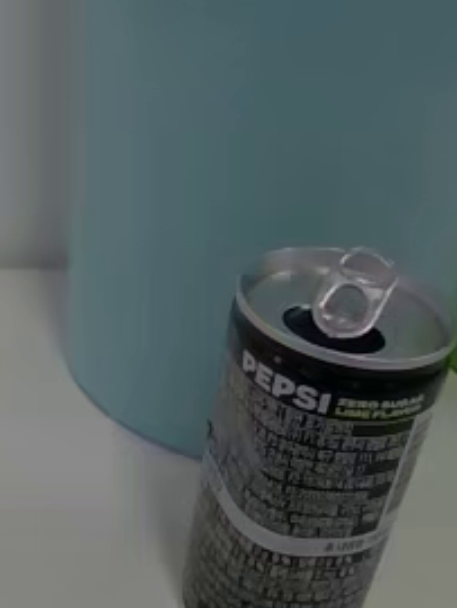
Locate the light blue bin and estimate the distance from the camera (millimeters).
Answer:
(329, 37), 241 millimeters

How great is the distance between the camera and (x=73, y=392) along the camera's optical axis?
0.336 metres

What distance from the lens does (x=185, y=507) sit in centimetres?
28.7

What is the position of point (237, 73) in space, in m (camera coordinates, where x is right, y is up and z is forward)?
(0.002, 0.062, 0.250)

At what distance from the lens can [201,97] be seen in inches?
10.12

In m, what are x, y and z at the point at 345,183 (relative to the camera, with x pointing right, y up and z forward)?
(0.033, 0.034, 0.260)

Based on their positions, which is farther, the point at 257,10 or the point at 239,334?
the point at 257,10

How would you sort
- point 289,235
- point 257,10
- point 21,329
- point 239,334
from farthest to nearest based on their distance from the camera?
point 21,329
point 289,235
point 257,10
point 239,334

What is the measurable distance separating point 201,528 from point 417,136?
0.124 metres

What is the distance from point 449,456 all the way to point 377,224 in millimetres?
115

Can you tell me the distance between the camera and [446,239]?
0.283 metres

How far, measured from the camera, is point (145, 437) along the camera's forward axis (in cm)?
31.8

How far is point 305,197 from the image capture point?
26.2cm

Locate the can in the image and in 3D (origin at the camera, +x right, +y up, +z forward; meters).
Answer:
(316, 480), at (0.020, -0.040, 0.198)

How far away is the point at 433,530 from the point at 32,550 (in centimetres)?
13.5

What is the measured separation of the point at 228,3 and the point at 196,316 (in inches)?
3.66

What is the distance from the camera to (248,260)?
0.272m

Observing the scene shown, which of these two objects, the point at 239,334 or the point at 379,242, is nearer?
the point at 239,334

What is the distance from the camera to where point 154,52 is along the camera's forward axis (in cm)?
26.0
